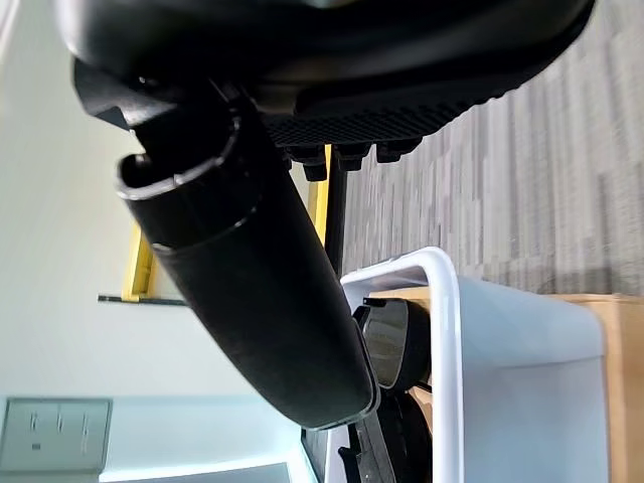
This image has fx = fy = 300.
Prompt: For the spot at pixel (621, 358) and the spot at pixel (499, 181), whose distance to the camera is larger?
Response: spot at pixel (499, 181)

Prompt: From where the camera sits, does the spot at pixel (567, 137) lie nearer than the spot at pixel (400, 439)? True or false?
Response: False

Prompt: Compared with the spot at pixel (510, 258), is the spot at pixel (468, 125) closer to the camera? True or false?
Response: False

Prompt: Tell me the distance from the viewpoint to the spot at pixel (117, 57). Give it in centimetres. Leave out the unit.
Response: 4.9

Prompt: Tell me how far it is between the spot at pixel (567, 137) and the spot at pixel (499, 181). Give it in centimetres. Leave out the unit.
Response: 20.3

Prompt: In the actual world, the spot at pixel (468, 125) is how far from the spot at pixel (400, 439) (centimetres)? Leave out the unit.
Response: 102.0

